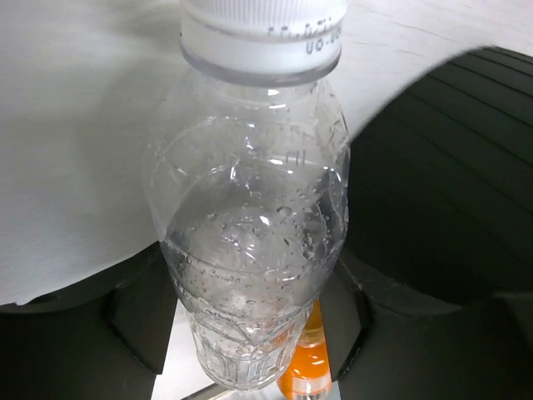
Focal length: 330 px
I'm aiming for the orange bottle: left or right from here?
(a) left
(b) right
(b)
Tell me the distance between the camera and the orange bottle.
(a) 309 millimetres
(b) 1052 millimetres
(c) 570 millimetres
(a)
